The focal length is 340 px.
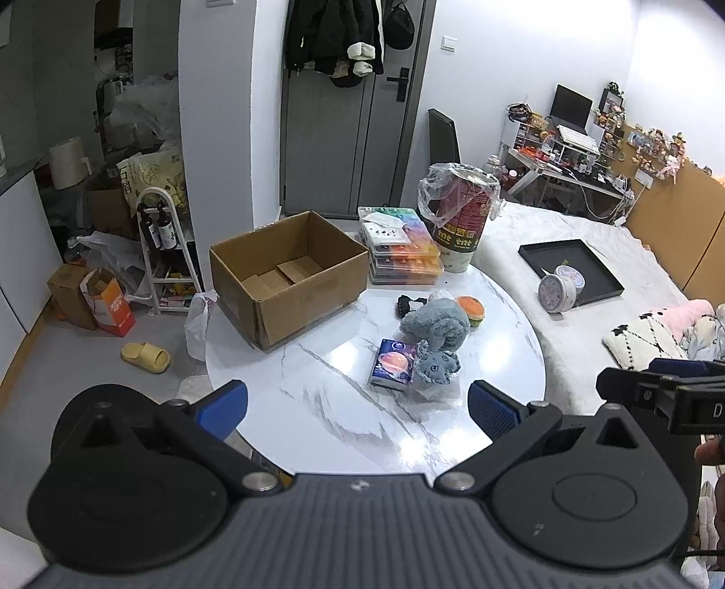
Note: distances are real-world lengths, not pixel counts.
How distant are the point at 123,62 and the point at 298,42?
1.908 meters

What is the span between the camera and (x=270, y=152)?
4.785 ft

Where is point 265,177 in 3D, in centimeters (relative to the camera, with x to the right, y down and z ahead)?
(-41.8, -55.8, 139.4)

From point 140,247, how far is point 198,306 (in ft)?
1.634

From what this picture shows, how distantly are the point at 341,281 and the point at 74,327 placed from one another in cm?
157.1

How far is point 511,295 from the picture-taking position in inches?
43.16

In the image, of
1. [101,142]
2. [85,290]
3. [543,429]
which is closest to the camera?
[543,429]

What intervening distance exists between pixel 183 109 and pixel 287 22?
38.92 inches

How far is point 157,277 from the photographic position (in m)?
1.284

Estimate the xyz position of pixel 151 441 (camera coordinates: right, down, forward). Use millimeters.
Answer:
(-58, 39, 75)

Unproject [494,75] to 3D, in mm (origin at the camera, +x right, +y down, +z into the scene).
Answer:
(827, -1385, 1593)

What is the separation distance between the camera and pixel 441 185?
0.585 metres

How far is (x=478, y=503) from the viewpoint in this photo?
52mm

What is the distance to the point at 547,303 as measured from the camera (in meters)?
1.036

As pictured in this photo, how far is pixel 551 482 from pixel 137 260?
1.569 meters

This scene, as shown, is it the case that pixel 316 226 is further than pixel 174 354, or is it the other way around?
pixel 174 354

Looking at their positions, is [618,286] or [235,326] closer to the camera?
[235,326]

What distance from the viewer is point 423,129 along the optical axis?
6.025 ft

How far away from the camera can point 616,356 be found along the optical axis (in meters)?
0.881

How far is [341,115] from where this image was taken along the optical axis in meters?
1.760

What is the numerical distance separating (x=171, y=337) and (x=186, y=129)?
0.859 m

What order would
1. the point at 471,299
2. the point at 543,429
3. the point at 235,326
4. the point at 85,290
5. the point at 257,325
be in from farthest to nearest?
the point at 85,290 → the point at 471,299 → the point at 235,326 → the point at 257,325 → the point at 543,429

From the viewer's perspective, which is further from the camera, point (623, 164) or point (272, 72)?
point (623, 164)
